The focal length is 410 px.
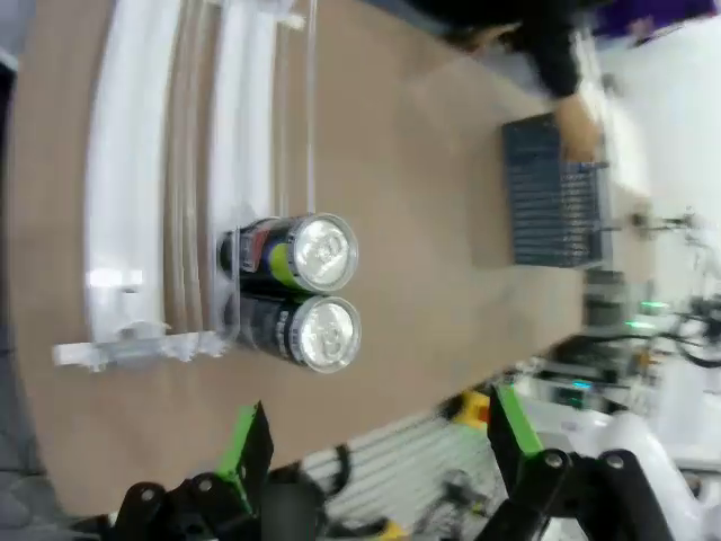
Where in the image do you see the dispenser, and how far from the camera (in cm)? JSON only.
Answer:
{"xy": [136, 169], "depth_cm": 30.7}

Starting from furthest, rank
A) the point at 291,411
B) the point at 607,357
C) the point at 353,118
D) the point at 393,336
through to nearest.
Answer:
the point at 607,357 > the point at 393,336 > the point at 353,118 > the point at 291,411

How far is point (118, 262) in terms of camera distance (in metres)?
0.302

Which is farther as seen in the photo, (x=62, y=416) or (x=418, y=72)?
(x=418, y=72)

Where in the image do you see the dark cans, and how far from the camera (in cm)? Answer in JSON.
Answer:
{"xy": [274, 326], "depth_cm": 28.7}

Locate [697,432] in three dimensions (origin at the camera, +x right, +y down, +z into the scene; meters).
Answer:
(2.815, 1.203, 2.519)

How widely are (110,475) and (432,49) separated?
722mm

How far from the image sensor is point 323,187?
1.485 ft

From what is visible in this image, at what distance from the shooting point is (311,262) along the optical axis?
10.67 inches

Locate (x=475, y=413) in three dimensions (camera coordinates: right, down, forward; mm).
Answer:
(228, 258, 820)

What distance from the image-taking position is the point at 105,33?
265mm

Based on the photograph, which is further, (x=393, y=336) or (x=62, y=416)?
(x=393, y=336)

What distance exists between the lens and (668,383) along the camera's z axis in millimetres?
2687

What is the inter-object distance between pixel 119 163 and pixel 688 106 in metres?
4.840

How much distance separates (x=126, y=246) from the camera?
306 millimetres

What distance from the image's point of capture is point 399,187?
0.537m

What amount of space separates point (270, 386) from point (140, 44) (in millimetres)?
371

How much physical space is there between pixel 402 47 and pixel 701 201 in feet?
13.914

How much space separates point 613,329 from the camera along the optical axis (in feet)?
7.459
